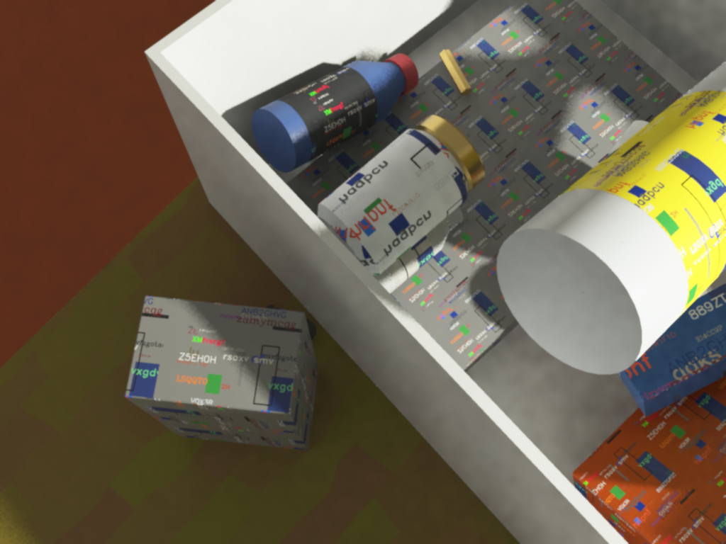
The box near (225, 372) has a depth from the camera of 0.502 metres.
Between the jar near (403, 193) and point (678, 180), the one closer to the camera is point (678, 180).
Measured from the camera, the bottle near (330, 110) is 0.601 metres away.
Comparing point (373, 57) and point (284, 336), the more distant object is point (373, 57).
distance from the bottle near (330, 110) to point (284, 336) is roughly 0.181 metres
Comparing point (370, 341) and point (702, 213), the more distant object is point (370, 341).
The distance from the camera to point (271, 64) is 0.605 metres.
